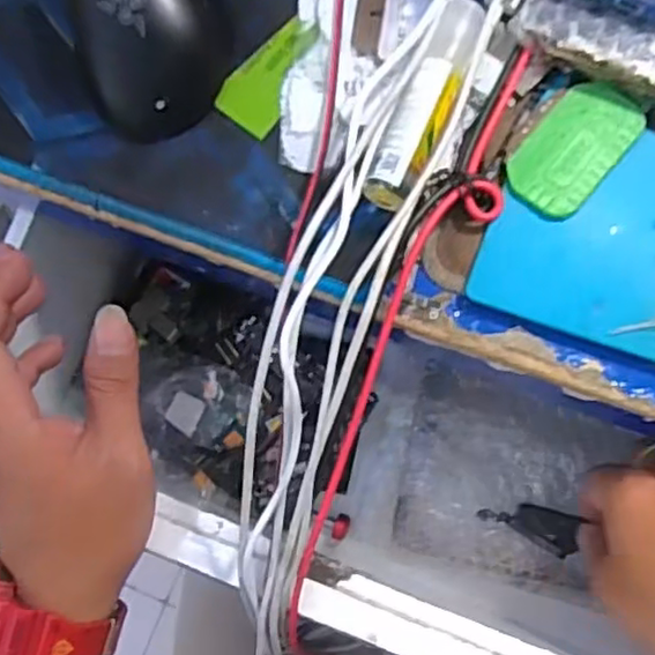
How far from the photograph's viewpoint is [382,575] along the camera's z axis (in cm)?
46.2

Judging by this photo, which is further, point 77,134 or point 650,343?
point 77,134

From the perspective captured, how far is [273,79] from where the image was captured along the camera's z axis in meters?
0.36

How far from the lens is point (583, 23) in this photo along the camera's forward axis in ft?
1.07

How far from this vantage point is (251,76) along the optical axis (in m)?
0.36

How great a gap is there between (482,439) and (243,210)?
21.9cm

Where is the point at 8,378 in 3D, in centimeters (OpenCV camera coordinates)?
(-12.9, 2.3, 29.8)

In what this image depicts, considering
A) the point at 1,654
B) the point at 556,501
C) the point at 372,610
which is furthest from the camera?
the point at 556,501

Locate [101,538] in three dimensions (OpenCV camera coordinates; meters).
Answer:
(-0.096, 0.090, 0.299)

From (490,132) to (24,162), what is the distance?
0.21m

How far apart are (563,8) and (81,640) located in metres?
0.33

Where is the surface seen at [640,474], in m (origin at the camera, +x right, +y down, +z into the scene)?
(0.140, 0.068, 0.331)

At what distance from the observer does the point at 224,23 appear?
359 millimetres

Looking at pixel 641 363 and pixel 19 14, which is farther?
pixel 19 14

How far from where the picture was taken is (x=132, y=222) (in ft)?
1.15

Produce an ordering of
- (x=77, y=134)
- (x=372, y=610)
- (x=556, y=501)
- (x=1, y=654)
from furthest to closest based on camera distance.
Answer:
1. (x=556, y=501)
2. (x=77, y=134)
3. (x=372, y=610)
4. (x=1, y=654)

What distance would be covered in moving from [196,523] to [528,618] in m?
0.23

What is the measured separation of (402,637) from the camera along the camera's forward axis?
0.32m

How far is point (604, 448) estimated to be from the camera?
46.2cm

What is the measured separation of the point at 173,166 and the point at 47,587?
0.20 metres

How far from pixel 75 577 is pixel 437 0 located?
287 millimetres

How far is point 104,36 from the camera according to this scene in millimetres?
353

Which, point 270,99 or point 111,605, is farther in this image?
point 270,99
